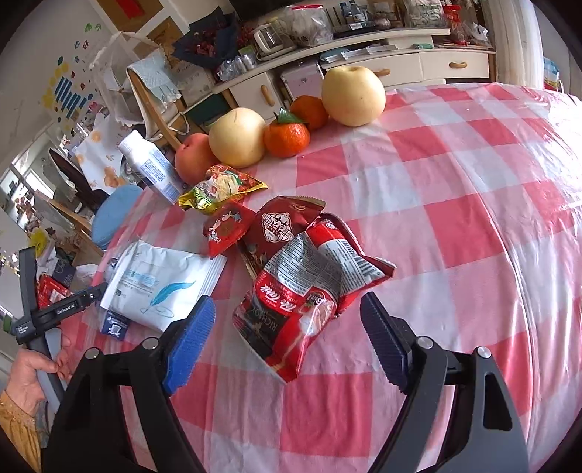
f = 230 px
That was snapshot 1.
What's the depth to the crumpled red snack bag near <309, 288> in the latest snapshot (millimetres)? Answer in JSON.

{"estimate_mm": 135}

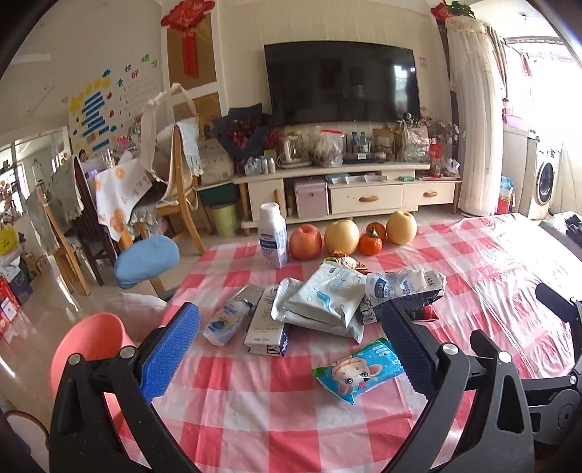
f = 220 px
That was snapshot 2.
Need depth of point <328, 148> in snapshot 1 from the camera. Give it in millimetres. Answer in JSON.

{"estimate_mm": 246}

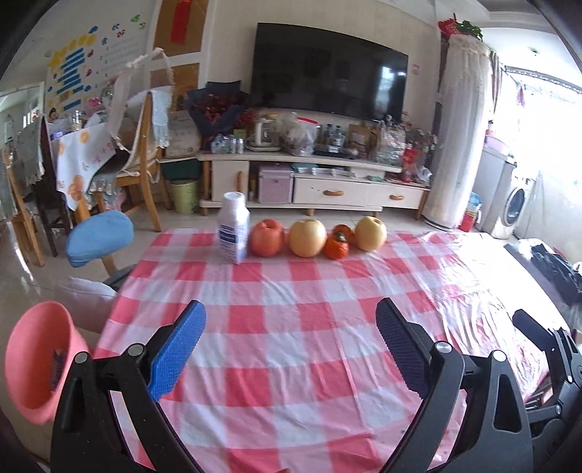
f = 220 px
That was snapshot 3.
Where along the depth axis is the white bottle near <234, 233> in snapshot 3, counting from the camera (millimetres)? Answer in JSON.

{"estimate_mm": 399}

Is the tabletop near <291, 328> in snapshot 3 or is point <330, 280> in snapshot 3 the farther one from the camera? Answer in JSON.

{"estimate": "point <330, 280> in snapshot 3"}

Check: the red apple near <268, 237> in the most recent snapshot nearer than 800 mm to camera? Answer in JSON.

{"estimate": true}

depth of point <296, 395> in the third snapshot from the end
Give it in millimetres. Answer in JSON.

{"estimate_mm": 115}

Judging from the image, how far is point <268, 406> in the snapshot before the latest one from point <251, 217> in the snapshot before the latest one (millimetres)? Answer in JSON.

{"estimate_mm": 1453}

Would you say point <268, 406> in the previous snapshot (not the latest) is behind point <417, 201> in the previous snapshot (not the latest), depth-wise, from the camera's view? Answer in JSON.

{"estimate": false}

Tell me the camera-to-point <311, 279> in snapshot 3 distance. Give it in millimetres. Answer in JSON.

{"estimate_mm": 419}

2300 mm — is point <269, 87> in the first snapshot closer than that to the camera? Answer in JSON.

{"estimate": true}

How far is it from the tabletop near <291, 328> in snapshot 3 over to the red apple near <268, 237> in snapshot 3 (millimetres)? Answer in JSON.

{"estimate_mm": 185}

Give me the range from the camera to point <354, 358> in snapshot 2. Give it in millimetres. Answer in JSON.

{"estimate_mm": 245}

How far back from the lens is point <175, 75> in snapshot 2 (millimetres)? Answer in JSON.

{"estimate_mm": 1272}

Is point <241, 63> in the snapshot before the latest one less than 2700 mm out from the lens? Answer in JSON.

{"estimate": true}

